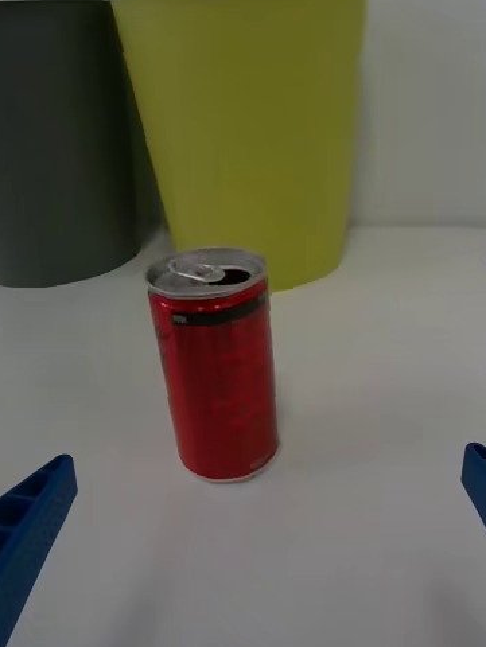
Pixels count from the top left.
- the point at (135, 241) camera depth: 54.4 cm
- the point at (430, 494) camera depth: 24.0 cm
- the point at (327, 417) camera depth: 29.5 cm
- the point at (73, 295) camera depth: 47.2 cm
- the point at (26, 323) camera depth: 43.0 cm
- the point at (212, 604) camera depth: 20.3 cm
